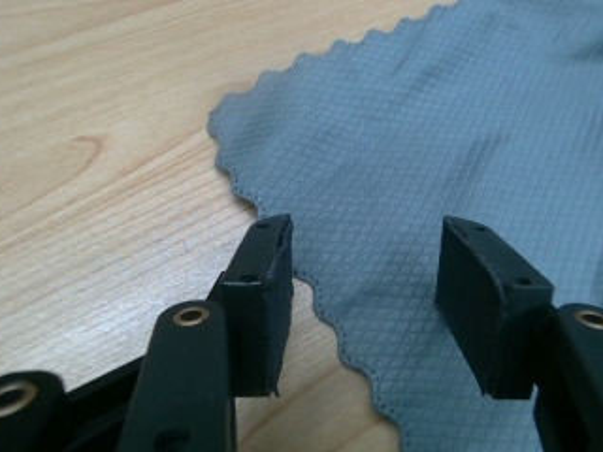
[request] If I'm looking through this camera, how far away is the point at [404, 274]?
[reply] 3.8 inches
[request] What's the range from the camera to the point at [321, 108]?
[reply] 4.9 inches
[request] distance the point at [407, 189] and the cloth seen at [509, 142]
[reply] 1.6 inches
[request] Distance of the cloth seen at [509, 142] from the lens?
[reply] 4.8 inches
